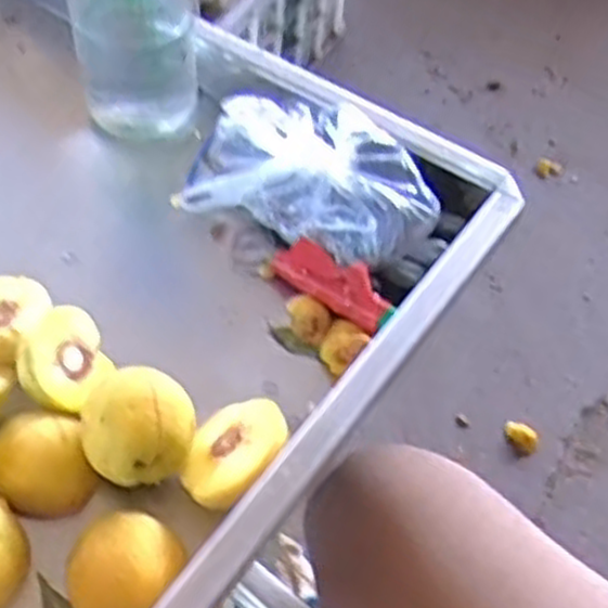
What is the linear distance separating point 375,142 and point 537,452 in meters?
0.532

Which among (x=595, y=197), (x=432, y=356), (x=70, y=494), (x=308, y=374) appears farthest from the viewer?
(x=595, y=197)

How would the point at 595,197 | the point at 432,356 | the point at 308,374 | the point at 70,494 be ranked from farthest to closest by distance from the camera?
the point at 595,197 → the point at 432,356 → the point at 308,374 → the point at 70,494

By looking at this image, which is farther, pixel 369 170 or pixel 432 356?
pixel 432 356

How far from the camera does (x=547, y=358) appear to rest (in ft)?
3.616

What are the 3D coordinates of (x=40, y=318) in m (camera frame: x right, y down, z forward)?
(-0.164, 0.009, 0.528)

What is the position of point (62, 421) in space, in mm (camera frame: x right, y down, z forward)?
(-138, 67, 488)

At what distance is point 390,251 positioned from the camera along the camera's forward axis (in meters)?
0.591

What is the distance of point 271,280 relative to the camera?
1.984ft

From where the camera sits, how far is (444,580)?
484 mm

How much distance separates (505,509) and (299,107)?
323mm

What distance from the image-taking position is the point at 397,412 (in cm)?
98.8

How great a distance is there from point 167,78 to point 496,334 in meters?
0.615

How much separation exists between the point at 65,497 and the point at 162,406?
78 mm

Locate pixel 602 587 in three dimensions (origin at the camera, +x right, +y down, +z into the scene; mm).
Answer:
(170, 162, 499)

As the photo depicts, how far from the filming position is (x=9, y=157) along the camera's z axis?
0.661m

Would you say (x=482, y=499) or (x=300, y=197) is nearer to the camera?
(x=482, y=499)

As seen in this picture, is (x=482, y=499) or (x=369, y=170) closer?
(x=482, y=499)

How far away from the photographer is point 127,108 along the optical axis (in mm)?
676

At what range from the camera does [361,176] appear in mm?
584

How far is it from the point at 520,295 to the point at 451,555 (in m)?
0.713

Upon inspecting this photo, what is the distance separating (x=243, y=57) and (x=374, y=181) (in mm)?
171

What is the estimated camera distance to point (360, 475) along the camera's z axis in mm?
500
